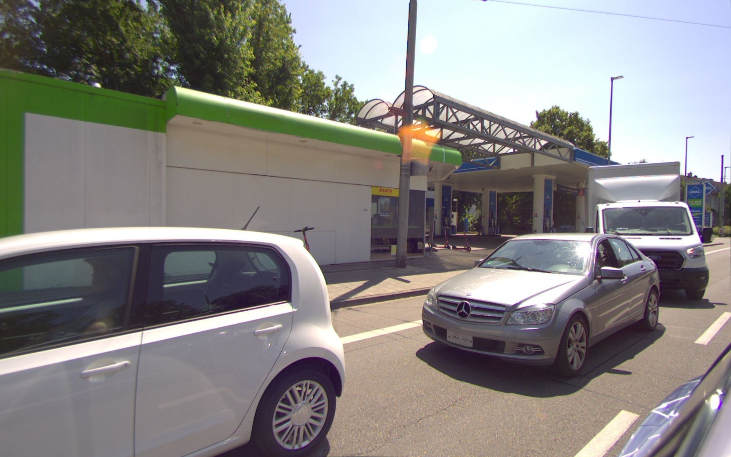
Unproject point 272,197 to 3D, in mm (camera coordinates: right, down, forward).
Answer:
(-2350, -679, 10098)

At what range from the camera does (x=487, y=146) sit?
23073 millimetres

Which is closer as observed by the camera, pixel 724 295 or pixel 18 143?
pixel 18 143

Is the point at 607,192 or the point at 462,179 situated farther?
the point at 462,179

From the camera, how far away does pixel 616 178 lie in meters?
10.6

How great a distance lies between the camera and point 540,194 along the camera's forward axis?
26363 millimetres

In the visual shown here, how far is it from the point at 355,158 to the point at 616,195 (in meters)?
7.40

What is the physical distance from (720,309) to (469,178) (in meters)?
23.8

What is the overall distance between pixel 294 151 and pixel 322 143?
0.82 metres

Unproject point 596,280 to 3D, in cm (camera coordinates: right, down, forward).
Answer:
(276, 64, 443)

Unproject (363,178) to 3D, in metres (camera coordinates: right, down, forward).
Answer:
(0.09, -1.41, 12.02)

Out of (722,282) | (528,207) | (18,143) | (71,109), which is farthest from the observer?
(528,207)

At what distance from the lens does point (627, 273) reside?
4.91 metres

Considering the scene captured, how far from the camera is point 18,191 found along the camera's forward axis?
670 cm

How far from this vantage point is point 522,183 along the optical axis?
111 ft

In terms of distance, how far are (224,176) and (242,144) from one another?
921mm

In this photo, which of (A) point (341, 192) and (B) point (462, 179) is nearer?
(A) point (341, 192)

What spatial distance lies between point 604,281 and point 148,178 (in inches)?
328

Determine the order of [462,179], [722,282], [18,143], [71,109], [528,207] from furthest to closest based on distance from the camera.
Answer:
[528,207] → [462,179] → [722,282] → [71,109] → [18,143]

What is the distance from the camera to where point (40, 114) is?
22.5 ft

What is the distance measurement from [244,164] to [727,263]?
19750 millimetres

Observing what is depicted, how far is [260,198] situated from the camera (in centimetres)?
989

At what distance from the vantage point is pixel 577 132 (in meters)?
45.7
